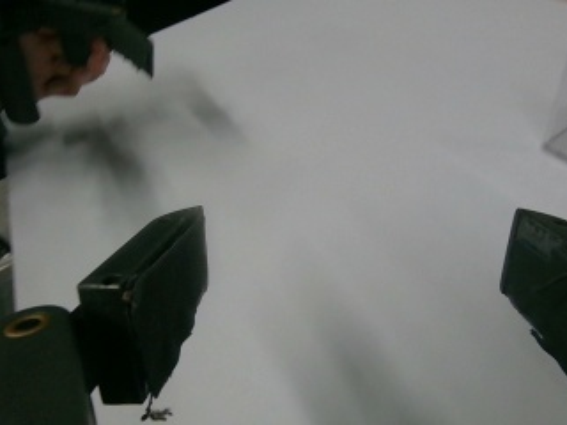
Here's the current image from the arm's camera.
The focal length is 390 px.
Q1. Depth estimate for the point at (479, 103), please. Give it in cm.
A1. Roughly 26.7 centimetres.

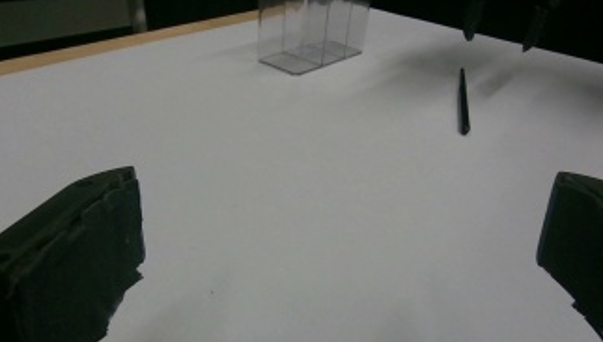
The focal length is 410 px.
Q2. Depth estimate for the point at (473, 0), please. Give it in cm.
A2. Roughly 42.1 centimetres.

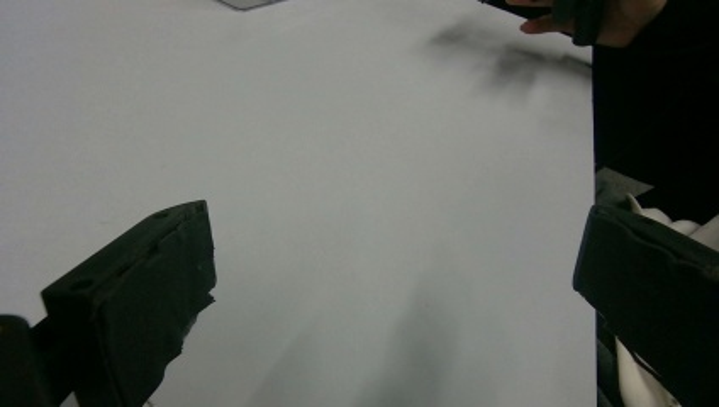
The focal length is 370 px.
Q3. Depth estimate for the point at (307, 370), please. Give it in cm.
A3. Roughly 12.8 centimetres.

